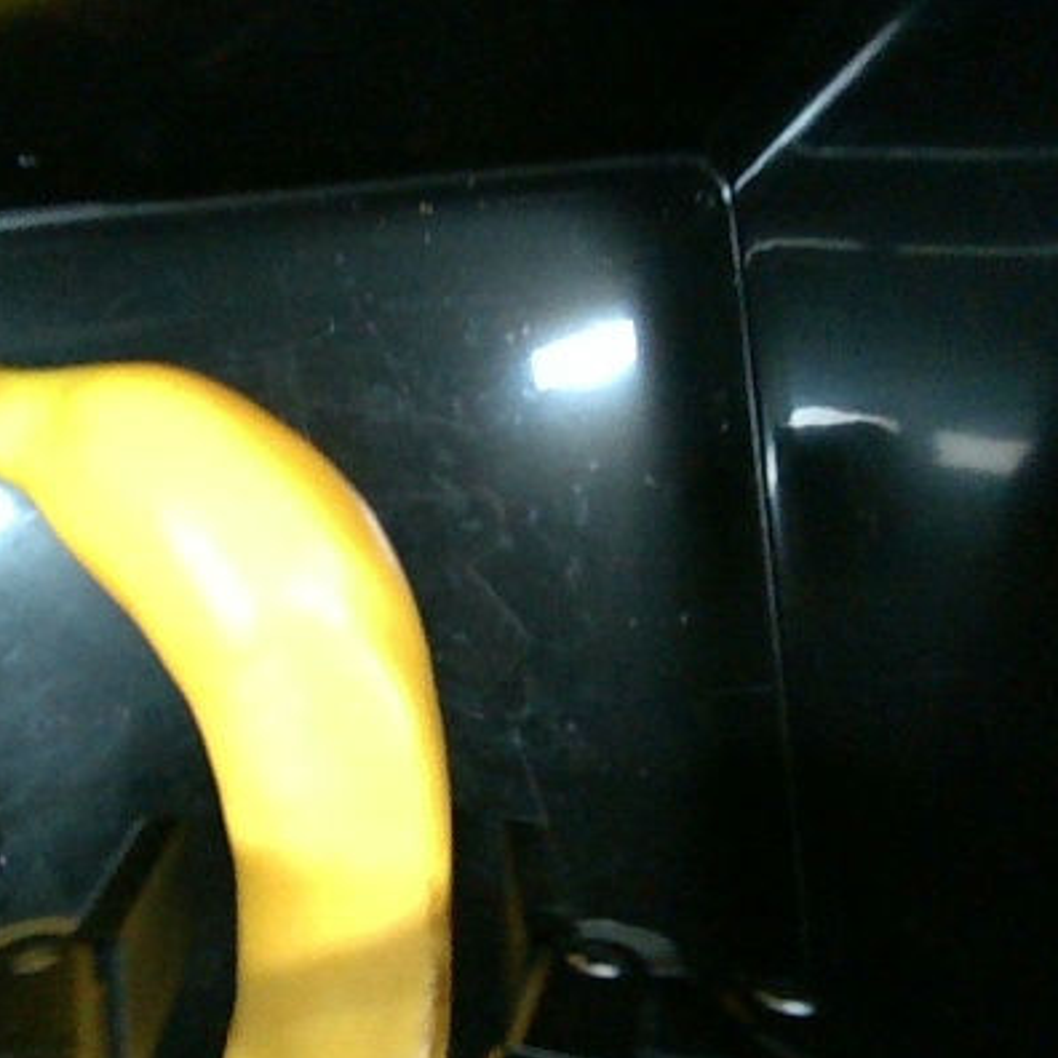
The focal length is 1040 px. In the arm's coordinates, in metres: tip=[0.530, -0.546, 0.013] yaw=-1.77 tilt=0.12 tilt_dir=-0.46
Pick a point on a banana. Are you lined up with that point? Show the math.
Banana: at (252, 565)
Spot straight below the gripper: (341, 913)
Offset right in the image ≈ -0.009 m
Offset up in the image ≈ 0.056 m
Image right, in the arm's axes = (cos(yaw), sin(yaw)) = (cos(-1.77), sin(-1.77)) = (-0.198, -0.980)
Image up, in the arm's axes = (-sin(yaw), cos(yaw)) = (0.980, -0.198)
Move = offset right * image right + offset up * image up = -0.009 * (-0.198, -0.980) + 0.056 * (0.980, -0.198) = (0.057, -0.002) m
New position = tip + move = (0.530, -0.546) + (0.057, -0.002) = (0.587, -0.548) m
Length of the move = sqrt(0.057^2 + (-0.002)^2) = 0.057 m
Lined up (within 0.02 m)? 0.057 >= 0.02, so no
